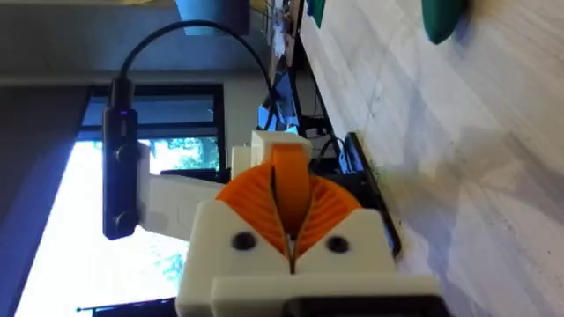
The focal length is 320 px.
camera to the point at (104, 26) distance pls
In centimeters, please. about 260.4cm
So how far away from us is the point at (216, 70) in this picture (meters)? about 3.108m
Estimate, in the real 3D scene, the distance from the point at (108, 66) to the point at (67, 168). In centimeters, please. about 99.1cm
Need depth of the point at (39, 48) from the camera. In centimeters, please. about 269.9cm
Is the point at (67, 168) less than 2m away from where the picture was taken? no
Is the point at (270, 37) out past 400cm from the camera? no
